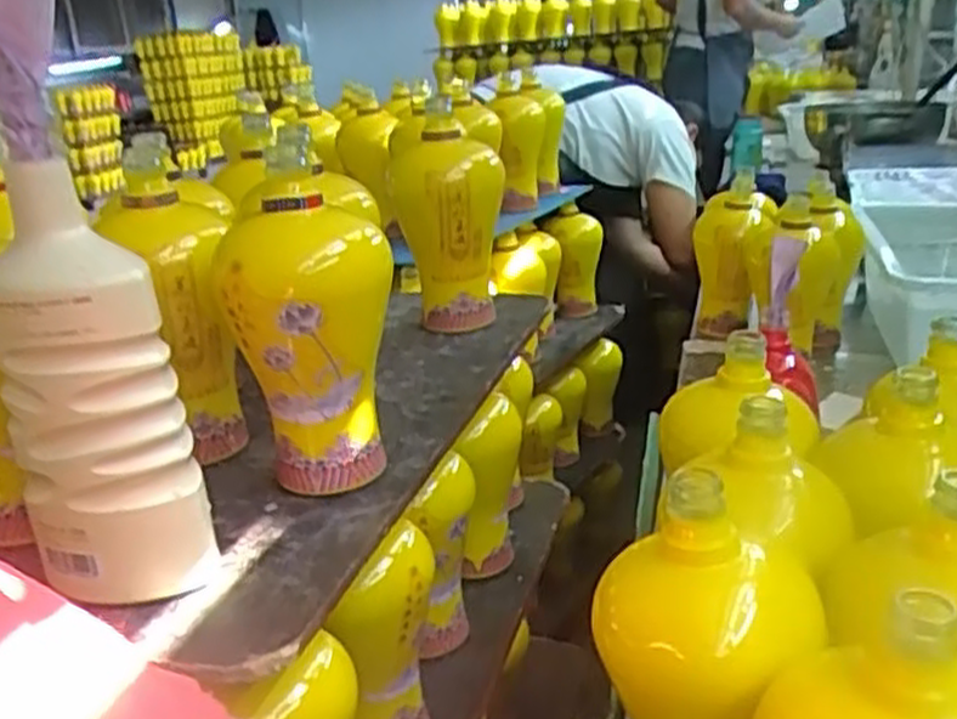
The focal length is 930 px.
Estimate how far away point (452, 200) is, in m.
0.771
